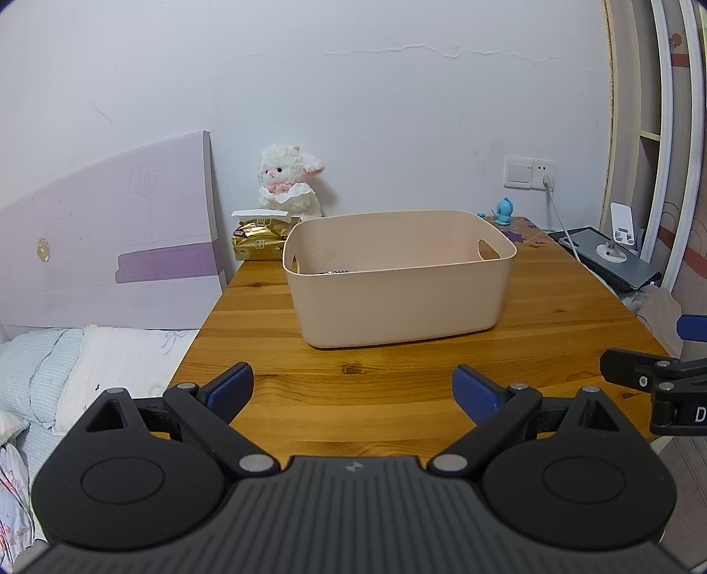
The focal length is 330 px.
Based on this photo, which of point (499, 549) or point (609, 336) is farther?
point (609, 336)

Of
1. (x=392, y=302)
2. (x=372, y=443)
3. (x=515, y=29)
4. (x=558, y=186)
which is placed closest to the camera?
(x=372, y=443)

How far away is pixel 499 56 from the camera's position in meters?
0.644

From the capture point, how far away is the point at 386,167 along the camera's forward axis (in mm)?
811

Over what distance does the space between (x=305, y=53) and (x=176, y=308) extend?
0.785 m

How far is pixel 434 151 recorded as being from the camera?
0.788 m

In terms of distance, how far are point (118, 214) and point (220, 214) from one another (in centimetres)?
32.6

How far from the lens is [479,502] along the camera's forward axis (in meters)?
0.047

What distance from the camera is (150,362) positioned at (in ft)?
2.563

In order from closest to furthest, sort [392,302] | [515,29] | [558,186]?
[392,302] → [515,29] → [558,186]

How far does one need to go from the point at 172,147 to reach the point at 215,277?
1.237 feet

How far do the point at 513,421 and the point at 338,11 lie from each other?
890 mm

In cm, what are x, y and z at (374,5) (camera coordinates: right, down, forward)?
(5.0, -69.7, 58.9)

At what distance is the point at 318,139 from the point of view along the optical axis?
2.536ft

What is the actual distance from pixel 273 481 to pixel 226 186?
2.949ft

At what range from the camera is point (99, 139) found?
0.717 metres

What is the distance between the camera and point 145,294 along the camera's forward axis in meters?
0.853

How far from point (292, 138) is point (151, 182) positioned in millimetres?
406

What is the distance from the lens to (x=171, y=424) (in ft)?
0.274

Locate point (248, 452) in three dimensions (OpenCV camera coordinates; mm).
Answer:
(-23, 36, 63)

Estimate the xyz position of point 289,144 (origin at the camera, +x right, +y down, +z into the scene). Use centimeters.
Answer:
(-16.7, -36.8, 77.7)

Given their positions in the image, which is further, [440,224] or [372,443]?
[440,224]
